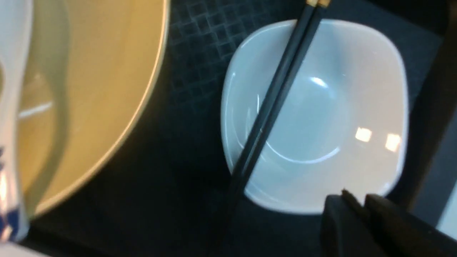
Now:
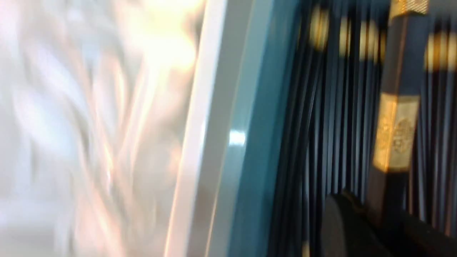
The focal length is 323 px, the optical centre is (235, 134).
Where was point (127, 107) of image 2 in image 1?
out of view
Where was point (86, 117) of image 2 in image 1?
out of view
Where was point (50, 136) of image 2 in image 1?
out of view
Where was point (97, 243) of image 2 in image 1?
out of view
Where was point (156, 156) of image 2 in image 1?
out of view
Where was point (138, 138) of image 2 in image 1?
out of view
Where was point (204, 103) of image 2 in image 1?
out of view
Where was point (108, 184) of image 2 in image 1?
out of view
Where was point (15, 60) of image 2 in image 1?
out of view
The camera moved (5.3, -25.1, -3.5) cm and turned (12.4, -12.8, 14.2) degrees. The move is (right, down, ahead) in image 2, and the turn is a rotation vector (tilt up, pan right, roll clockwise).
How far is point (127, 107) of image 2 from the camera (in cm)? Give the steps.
Match in image 1: out of view, so can't triangulate
Depth ≈ 26.7 cm
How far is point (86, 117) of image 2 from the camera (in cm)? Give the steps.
Match in image 1: out of view, so can't triangulate
Depth ≈ 27.6 cm
